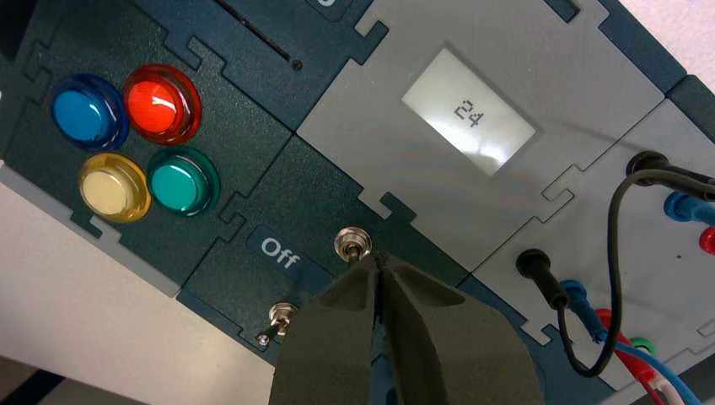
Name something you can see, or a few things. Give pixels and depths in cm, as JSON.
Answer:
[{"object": "top switch", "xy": [352, 241], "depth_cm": 16.0}]

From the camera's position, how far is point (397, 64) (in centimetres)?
13.7

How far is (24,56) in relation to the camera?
15.0 cm

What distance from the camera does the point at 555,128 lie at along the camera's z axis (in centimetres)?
13.9

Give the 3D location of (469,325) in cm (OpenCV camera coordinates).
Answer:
(2.5, 2.7, 7.8)

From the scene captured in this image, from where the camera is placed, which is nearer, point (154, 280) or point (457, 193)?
point (457, 193)

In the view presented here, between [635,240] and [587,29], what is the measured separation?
0.291 ft

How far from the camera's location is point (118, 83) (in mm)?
150

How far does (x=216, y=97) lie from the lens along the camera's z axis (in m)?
0.148

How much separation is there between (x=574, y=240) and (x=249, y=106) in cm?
14.9

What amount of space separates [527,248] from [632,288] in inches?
2.01

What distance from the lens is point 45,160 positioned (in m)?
0.164

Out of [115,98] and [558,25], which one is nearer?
[558,25]

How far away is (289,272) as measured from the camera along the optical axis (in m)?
0.172

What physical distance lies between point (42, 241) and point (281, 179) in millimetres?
258

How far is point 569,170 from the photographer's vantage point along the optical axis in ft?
0.471

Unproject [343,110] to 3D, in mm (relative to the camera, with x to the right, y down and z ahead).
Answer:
(-5, -37, 145)

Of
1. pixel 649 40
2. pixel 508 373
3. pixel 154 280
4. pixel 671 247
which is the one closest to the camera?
pixel 508 373
